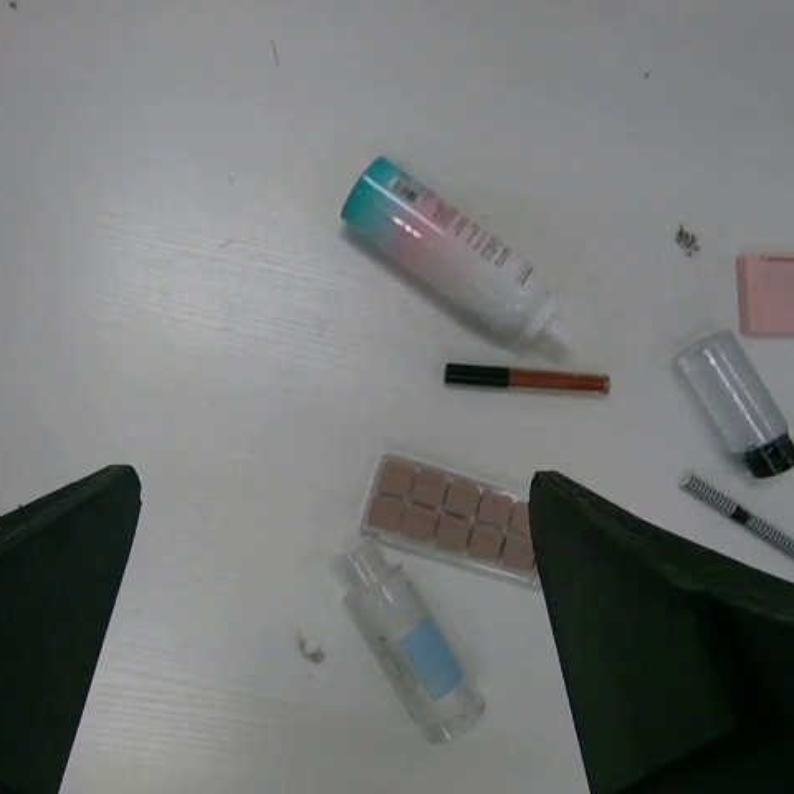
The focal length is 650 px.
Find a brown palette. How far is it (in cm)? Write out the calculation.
Location: (447, 516)
Endpoints: (447, 561), (472, 480)
Apparent span = sqrt((472 - 447)^2 + (561 - 480)^2) = 85 px
Actual span ≈ 5.2 cm
Depth = focal length * actual span / apparent span = 650 * 5.2 / 85 = 39.8 cm
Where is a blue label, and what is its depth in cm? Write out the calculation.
Location: (429, 654)
Endpoints: (414, 629), (451, 692)
Apparent span = sqrt((451 - 414)^2 + (692 - 629)^2) = 73 px
Actual span ≈ 3.9 cm
Depth = focal length * actual span / apparent span = 650 * 3.9 / 73 = 34.7 cm
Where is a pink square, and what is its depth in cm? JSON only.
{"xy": [793, 293], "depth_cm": 41.8}
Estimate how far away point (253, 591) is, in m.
0.385
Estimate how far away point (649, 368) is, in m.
0.414
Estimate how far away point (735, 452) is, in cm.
39.8
